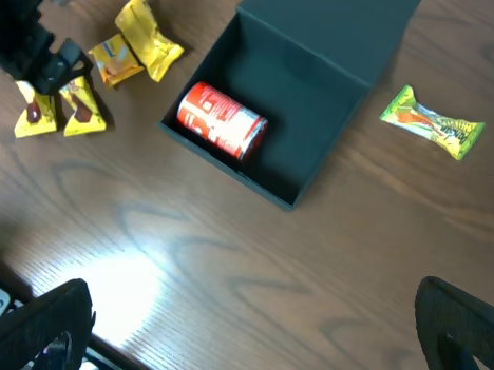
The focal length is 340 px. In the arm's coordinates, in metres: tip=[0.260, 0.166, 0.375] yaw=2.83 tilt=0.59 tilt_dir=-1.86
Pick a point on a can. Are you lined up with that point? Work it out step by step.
Can: pixel (214, 116)
Going straight down, the gripper lands at: (254, 248)
Offset right in the picture ≈ -0.049 m
Offset up in the picture ≈ 0.165 m
Picture right, in the arm's axes = (cos(yaw), sin(yaw)) = (cos(2.83), sin(2.83)) = (-0.952, 0.307)
Picture up, in the arm's axes = (-sin(yaw), cos(yaw)) = (-0.307, -0.952)
Move = offset right × picture right + offset up × picture up = -0.049 × (-0.952, 0.307) + 0.165 × (-0.307, -0.952) = (-0.004, -0.172) m
New position = tip + move = (0.260, 0.166) + (-0.004, -0.172) = (0.256, -0.006) m
Length of the move = √((-0.004)² + (-0.172)²) = 0.172 m
Lined up (within 0.02 m)? 0.172 ≥ 0.02, so no
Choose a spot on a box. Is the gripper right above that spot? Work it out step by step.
Box: pixel (299, 55)
Going straight down, the gripper lands at: (254, 248)
Offset right in the picture ≈ 0.059 m
Offset up in the picture ≈ 0.251 m
Picture right, in the arm's axes = (cos(yaw), sin(yaw)) = (cos(2.83), sin(2.83)) = (-0.952, 0.307)
Picture up, in the arm's axes = (-sin(yaw), cos(yaw)) = (-0.307, -0.952)
Move = offset right × picture right + offset up × picture up = 0.059 × (-0.952, 0.307) + 0.251 × (-0.307, -0.952) = (-0.133, -0.221) m
New position = tip + move = (0.260, 0.166) + (-0.133, -0.221) = (0.127, -0.055) m
Length of the move = √((-0.133)² + (-0.221)²) = 0.258 m
Lined up (within 0.02 m)? 0.258 ≥ 0.02, so no
